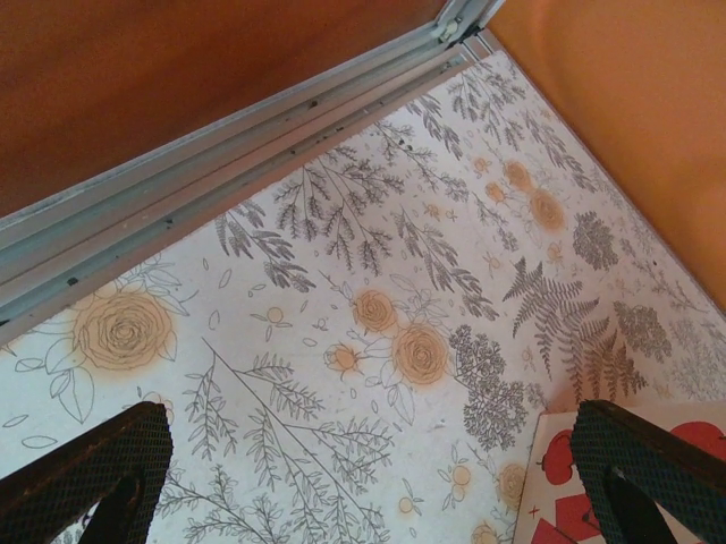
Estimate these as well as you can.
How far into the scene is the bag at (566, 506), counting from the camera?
Approx. 24.5 cm.

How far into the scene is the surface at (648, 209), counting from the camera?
Approx. 48.5 cm.

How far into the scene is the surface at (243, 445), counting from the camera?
Approx. 22.5 cm.

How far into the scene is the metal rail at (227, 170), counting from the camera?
Approx. 28.4 cm.

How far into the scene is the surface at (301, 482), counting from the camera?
Approx. 23.1 cm.

